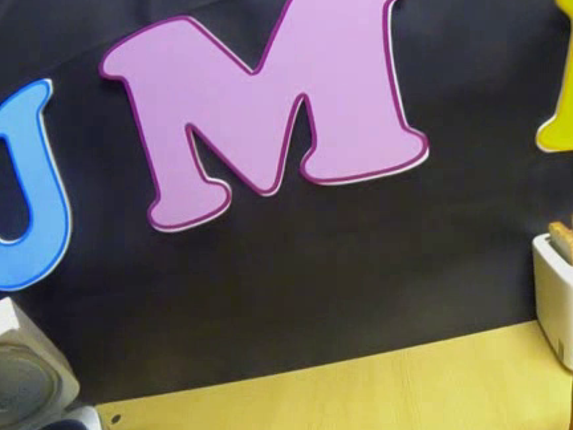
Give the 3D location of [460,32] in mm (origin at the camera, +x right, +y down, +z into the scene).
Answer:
(172, -256, 441)

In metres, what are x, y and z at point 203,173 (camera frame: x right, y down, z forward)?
(-0.106, -0.061, 0.527)

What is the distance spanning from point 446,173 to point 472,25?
220 millimetres

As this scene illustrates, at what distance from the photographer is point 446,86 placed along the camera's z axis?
470 millimetres

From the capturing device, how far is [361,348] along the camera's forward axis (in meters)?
0.643

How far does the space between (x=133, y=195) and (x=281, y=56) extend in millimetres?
260

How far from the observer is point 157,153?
20.38 inches

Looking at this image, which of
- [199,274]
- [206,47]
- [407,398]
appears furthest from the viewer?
[199,274]

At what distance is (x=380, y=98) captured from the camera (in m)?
0.478

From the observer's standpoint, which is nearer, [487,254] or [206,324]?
[487,254]

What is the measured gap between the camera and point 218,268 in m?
0.591

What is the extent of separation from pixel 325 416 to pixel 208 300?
9.96 inches

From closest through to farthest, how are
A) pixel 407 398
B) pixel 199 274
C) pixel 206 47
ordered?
pixel 206 47
pixel 407 398
pixel 199 274

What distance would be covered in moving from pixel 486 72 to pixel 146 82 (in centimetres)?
40.4

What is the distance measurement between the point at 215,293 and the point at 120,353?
0.797 ft

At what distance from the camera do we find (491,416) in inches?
16.73

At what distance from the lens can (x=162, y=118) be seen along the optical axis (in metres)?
0.499

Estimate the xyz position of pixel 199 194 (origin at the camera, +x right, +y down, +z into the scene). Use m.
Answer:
(-0.112, -0.033, 0.540)

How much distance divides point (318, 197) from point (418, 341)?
1.039 feet

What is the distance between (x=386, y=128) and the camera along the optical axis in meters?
0.492

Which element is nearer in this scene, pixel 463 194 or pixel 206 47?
pixel 206 47

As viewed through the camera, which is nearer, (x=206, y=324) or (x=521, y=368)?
(x=521, y=368)

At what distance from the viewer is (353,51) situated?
457 millimetres
